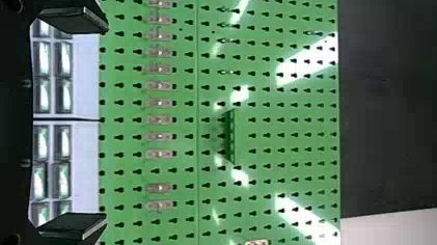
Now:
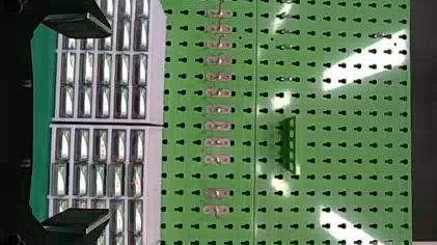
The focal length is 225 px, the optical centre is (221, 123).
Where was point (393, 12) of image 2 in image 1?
[324, 12]
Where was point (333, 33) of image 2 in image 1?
[271, 29]
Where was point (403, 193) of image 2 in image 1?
[333, 177]
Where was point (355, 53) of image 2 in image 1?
[291, 48]
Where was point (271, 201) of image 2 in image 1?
[215, 193]
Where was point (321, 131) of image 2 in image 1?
[261, 122]
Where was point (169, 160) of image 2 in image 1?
[107, 157]
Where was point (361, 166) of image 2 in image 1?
[298, 154]
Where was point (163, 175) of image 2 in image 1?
[101, 173]
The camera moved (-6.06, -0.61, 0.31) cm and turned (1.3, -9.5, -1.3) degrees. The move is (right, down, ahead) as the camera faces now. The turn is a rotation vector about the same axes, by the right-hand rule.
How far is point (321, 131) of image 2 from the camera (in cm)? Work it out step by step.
Same point in image 1: (261, 122)
Lens distortion: small
Without the rotation = (261, 122) rotated by (-1.3, 9.5, 1.3) degrees = (301, 129)
Shift in x = 301 - 321 = -20 px
Pixels from centre = 301 - 221 = 80 px
Depth = (focal length * move right - pixels from centre * move ahead) / shift = (225 * (-6.06) - 80 * 0.31) / (-20) = (-1363.5 - 24.8) / (-20) = -1388.3 / (-20) = 69.4 cm
